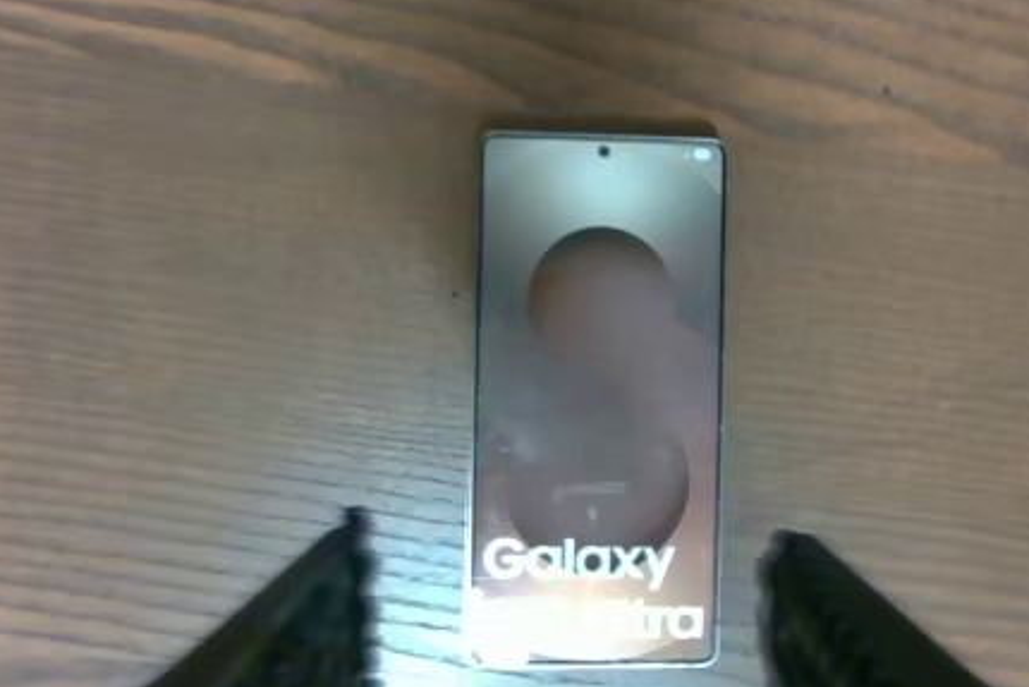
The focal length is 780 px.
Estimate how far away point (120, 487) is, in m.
0.233
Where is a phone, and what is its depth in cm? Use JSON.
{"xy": [599, 309], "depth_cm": 24.1}
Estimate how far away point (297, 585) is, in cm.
7.8
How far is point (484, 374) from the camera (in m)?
0.235
